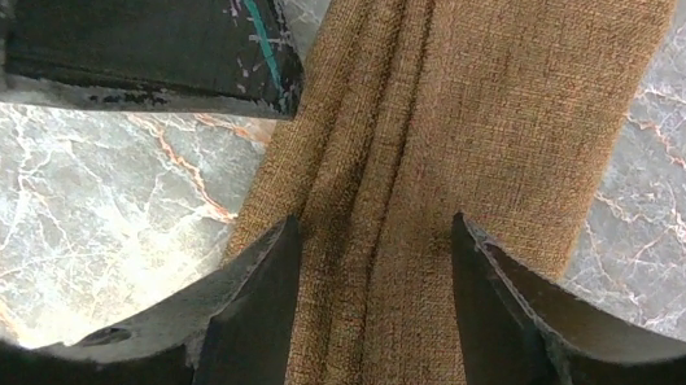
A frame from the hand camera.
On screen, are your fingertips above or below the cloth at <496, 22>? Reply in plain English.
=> The fingertips appear below the cloth at <496, 22> in the picture.
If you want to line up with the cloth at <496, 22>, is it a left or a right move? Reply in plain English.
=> Relative to the gripper, the cloth at <496, 22> is on the right.
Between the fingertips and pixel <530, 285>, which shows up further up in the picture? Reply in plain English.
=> In the picture, the fingertips appear further up.
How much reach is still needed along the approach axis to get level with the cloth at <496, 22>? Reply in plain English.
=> In the pointing direction, the distance still to close between the jaws and the cloth at <496, 22> is 39 millimetres.
